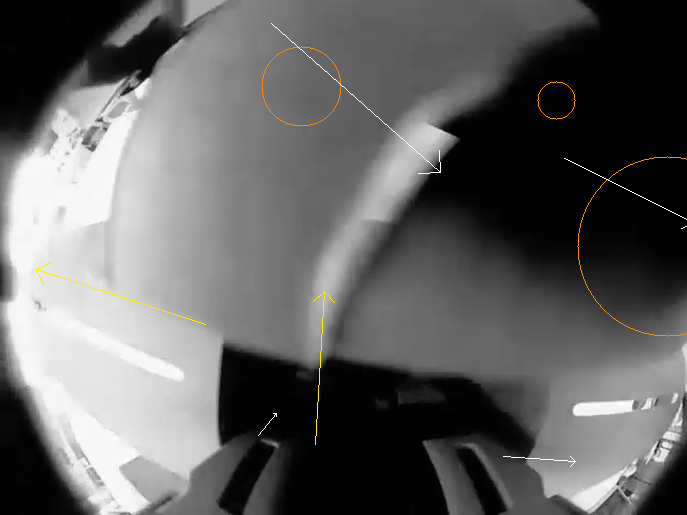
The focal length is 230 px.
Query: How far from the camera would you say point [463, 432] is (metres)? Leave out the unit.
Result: 0.057
